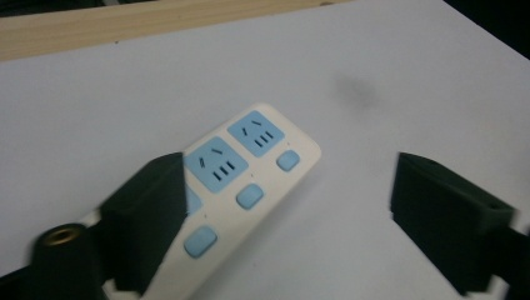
the small blue square button at pixel (249, 196) est. width (mm) = 18
the small blue switch at pixel (199, 241) est. width (mm) = 13
farther item, the power strip vs the small blue switch at pixel (199, 241) = power strip
